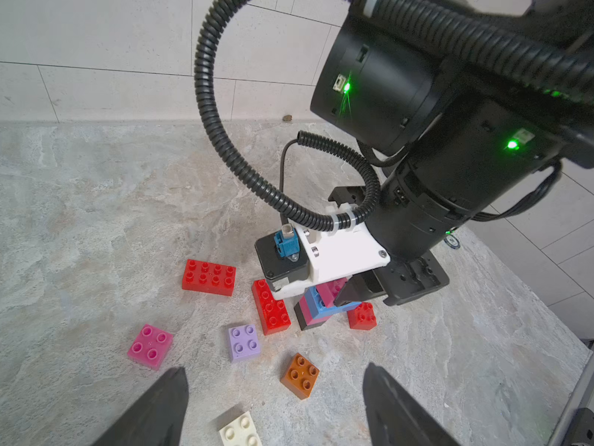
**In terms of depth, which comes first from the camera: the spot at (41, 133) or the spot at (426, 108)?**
The spot at (426, 108).

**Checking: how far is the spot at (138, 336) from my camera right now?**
Roughly 23.3 cm.

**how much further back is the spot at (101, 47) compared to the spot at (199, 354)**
Roughly 12.0 cm.

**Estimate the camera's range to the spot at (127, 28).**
Roughly 38.2 cm.

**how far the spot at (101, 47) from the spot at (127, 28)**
Roughly 4.8 cm.

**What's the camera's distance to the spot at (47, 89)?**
Roughly 37.0 cm.

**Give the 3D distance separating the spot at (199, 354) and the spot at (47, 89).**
Roughly 45.3 cm.

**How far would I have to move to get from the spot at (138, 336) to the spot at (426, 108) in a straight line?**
Roughly 29.1 cm.

